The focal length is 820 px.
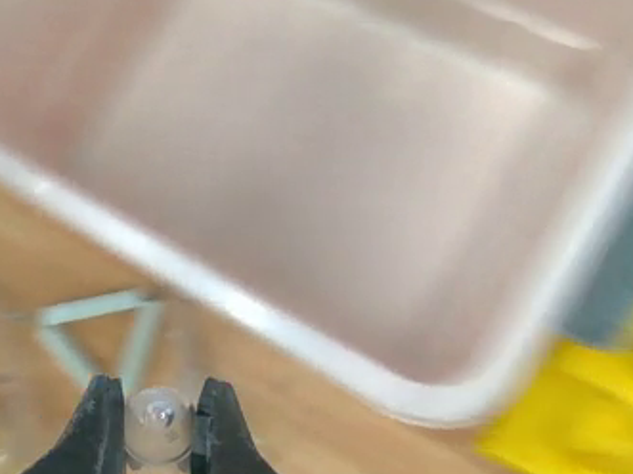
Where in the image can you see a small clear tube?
(161, 429)

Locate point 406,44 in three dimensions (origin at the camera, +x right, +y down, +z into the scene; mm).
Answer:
(46, -103, 460)

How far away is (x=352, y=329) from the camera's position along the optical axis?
0.421m

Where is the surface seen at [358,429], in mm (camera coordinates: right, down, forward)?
(20, 96, 413)

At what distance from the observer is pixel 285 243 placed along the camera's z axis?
0.437 meters

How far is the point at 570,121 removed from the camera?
0.408 m

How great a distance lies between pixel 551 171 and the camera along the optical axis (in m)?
0.398

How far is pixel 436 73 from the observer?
45.5 centimetres

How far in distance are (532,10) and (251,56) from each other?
0.491 feet

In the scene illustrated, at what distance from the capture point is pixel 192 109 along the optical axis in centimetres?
46.3

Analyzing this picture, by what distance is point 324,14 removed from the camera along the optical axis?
47.0 cm

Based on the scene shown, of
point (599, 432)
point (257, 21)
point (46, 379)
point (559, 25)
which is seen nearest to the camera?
point (599, 432)

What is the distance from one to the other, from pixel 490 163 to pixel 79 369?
240 millimetres

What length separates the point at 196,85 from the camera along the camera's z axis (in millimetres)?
467

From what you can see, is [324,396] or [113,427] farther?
[324,396]

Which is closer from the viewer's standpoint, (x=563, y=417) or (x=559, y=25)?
(x=563, y=417)

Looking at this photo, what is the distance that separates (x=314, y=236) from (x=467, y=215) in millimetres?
78

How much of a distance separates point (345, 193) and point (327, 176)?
13mm
